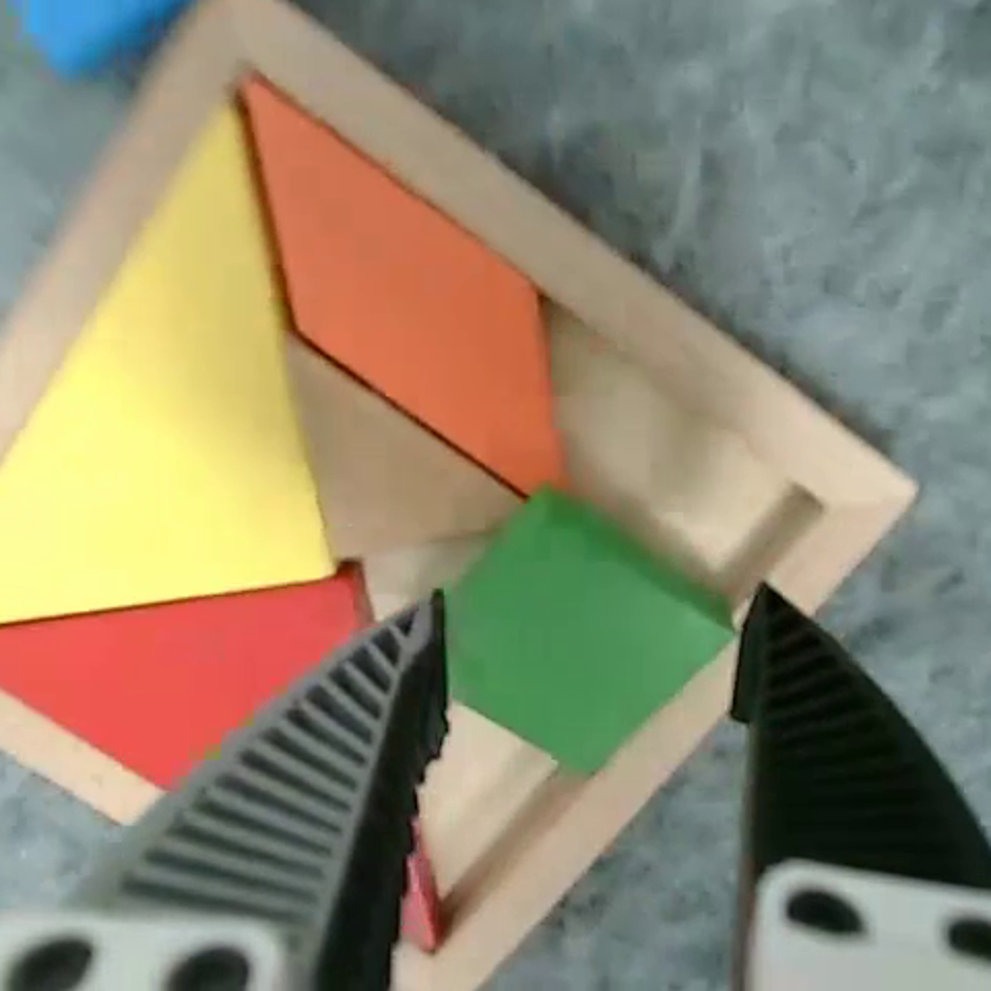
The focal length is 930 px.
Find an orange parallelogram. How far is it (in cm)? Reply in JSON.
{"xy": [409, 290], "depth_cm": 13.0}
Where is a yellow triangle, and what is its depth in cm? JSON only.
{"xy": [141, 434], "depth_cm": 13.6}
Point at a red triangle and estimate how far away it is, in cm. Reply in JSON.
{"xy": [162, 669], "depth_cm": 14.6}
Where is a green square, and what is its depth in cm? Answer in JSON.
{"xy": [583, 622], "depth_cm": 14.1}
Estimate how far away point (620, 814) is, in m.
0.157
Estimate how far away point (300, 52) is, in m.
0.123
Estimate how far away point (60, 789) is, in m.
0.164
